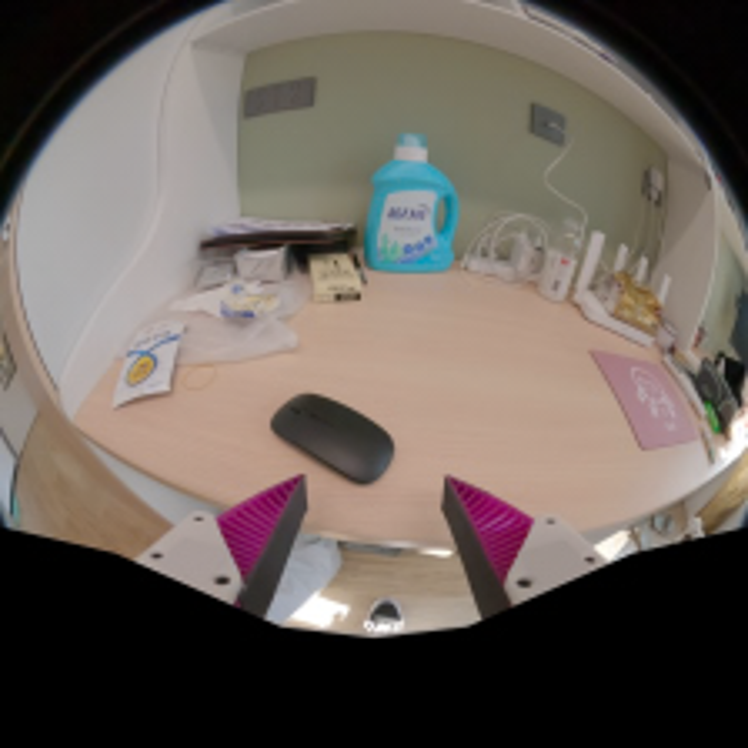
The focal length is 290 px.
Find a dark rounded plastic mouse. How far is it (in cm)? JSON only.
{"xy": [332, 432], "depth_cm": 24.0}
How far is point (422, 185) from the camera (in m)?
0.427
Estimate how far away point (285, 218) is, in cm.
60.3
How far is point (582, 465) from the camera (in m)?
0.235
